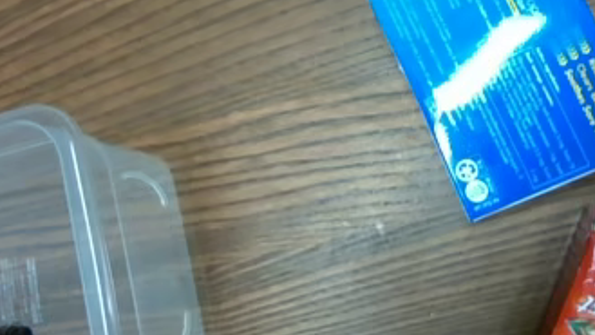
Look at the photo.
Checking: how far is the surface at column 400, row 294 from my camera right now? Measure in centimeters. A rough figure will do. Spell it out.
Twenty-eight centimetres.
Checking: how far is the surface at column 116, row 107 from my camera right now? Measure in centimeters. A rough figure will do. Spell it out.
Thirty-two centimetres.
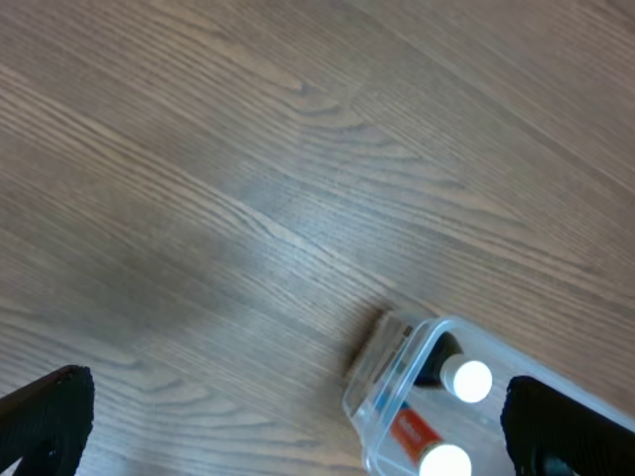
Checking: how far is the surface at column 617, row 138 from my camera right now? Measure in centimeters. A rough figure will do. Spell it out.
Forty-eight centimetres.
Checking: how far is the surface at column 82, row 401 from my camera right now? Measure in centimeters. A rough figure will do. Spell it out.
Nine centimetres.
